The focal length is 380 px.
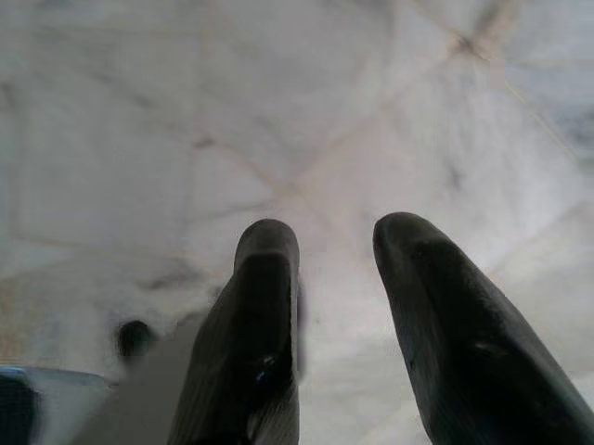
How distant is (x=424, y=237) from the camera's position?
0.079m

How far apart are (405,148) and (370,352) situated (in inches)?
13.53

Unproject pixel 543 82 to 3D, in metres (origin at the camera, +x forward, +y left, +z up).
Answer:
(0.611, -0.407, 0.226)

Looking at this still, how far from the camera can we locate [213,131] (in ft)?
2.068

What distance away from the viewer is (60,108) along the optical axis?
31.14 inches

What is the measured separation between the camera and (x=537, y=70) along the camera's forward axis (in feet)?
2.005

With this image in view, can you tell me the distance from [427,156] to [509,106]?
0.517ft

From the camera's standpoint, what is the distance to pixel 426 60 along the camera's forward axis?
615mm

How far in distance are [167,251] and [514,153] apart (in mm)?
604

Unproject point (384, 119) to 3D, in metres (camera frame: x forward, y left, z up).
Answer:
(0.617, -0.147, 0.166)

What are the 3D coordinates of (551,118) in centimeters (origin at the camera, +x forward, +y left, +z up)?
(61.2, -42.1, 16.7)

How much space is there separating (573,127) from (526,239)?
7.83 inches

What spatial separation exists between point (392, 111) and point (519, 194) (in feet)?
0.824

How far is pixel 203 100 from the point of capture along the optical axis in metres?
0.637

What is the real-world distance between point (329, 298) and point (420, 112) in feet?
1.128

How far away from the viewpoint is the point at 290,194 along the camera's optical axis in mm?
624

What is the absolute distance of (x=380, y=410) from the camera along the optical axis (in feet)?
2.055

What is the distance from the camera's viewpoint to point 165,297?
639 mm
